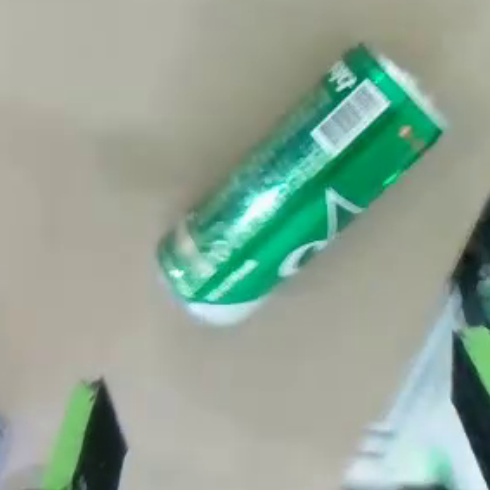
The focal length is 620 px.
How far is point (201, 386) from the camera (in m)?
0.355
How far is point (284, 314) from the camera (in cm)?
33.3
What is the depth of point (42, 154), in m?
0.293
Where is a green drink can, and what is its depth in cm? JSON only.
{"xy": [364, 125], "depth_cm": 23.1}
